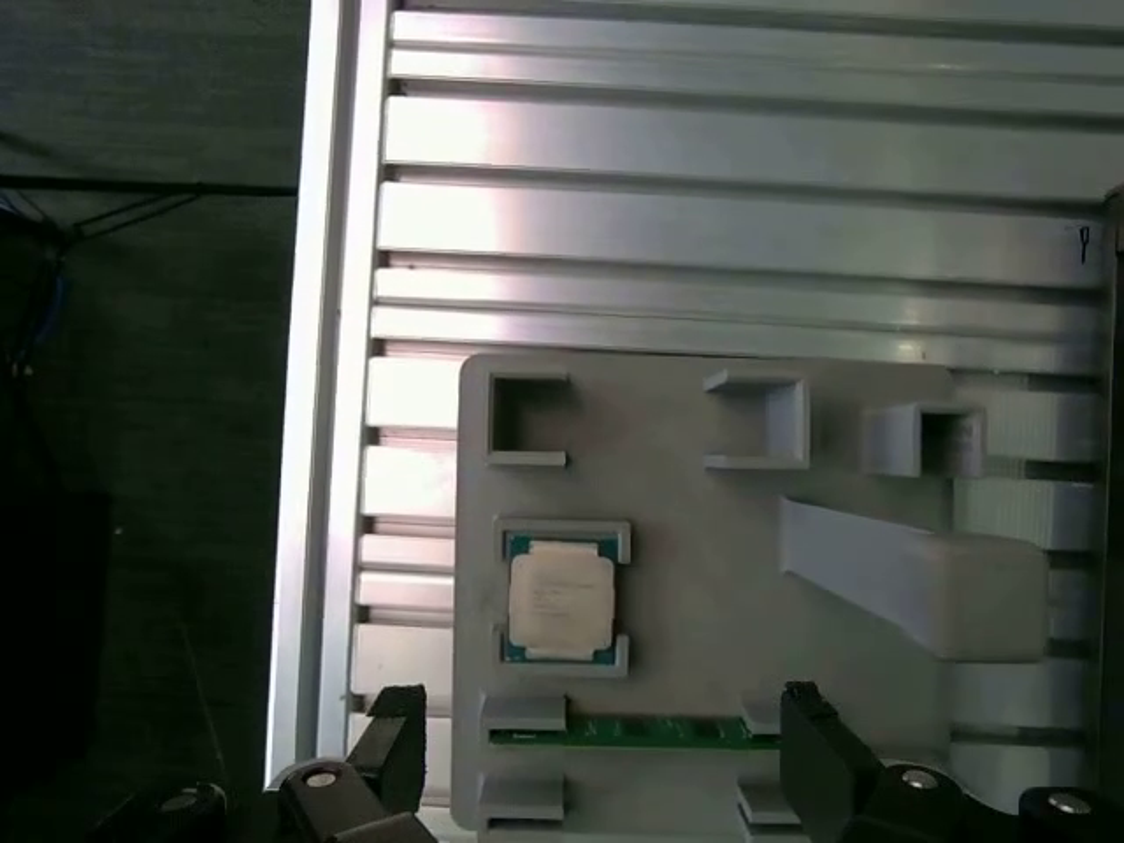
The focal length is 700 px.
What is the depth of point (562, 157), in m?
0.32
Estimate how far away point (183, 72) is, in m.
1.20
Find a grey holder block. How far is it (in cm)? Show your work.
Location: (922, 438)
Edge pixels: (864, 439), (984, 439)
Size in the image = 984 - 864 = 120 px
True size ≈ 4.6 cm
Distance = focal length * true size / size in the image = 700 * 4.6 / 120 = 26.8 cm
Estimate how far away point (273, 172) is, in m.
1.19
